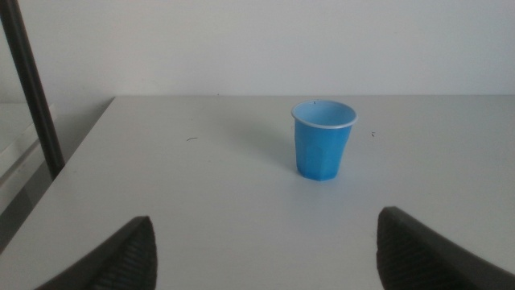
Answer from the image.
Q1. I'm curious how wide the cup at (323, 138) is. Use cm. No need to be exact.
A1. 6

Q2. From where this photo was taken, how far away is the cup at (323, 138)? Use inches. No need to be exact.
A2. 15

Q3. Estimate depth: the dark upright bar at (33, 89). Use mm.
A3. 395

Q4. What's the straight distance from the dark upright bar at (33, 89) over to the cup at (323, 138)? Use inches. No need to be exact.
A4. 12

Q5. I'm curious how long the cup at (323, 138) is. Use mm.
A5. 93

